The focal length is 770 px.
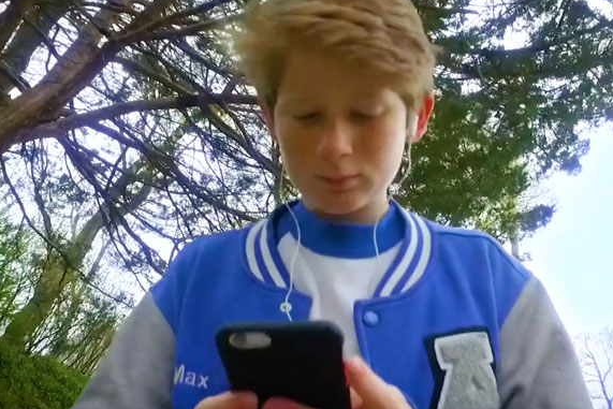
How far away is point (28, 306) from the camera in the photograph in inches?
193

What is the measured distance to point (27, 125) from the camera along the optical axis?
90.0 inches

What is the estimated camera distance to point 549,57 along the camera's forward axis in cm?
238

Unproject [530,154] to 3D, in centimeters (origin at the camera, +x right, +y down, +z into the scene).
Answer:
(71, -16, 245)

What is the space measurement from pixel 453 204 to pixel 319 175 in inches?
65.1

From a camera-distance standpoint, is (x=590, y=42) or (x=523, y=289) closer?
(x=523, y=289)

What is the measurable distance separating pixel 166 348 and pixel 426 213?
1.61m

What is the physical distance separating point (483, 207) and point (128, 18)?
1.35 m

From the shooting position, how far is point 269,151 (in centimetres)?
267

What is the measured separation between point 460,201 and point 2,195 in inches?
106

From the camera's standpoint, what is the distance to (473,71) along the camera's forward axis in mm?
2297

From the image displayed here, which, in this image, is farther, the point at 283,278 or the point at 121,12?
the point at 121,12

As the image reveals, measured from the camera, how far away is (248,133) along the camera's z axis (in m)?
2.78

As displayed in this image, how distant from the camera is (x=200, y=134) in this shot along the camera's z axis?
9.59ft

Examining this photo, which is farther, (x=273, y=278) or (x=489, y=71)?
(x=489, y=71)

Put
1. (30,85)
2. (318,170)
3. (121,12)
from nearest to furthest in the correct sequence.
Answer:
(318,170), (121,12), (30,85)

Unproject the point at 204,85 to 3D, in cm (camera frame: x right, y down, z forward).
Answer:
(-35, -41, 267)

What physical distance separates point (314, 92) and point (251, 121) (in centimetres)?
212

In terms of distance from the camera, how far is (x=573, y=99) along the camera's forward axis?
247 cm

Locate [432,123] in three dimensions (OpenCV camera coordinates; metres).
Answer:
(0.36, -0.23, 2.22)

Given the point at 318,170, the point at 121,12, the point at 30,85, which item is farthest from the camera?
the point at 30,85

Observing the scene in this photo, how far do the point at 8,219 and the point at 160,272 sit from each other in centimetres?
195

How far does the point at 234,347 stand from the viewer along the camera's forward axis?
0.58 m
